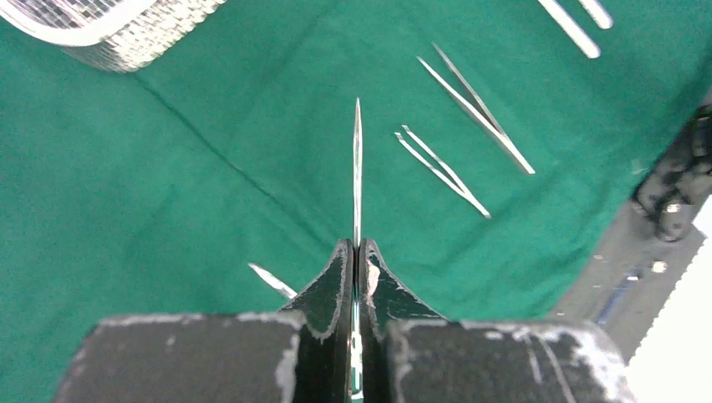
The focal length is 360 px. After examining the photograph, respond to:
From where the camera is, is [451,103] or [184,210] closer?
[184,210]

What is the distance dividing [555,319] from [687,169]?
190 millimetres

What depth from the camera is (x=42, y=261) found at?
0.711 feet

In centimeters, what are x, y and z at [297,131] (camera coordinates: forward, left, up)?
(25.5, 4.5, 5.0)

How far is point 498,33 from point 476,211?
148 mm

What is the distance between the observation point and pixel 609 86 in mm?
323

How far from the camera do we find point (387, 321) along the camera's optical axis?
0.071 meters

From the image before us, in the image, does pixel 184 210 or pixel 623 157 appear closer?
pixel 184 210

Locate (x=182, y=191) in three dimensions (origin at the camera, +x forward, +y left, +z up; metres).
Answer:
(0.236, 0.117, 0.007)

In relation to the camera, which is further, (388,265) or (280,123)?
(388,265)

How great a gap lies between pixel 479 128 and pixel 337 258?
0.213 meters

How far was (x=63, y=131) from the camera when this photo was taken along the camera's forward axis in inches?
8.63

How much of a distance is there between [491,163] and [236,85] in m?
0.202

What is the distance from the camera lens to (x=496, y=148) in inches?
11.59

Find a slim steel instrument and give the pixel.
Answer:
[357,168]

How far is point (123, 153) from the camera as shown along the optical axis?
22.7 centimetres

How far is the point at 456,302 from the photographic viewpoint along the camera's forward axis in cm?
28.5

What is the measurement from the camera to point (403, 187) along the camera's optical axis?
0.901 ft
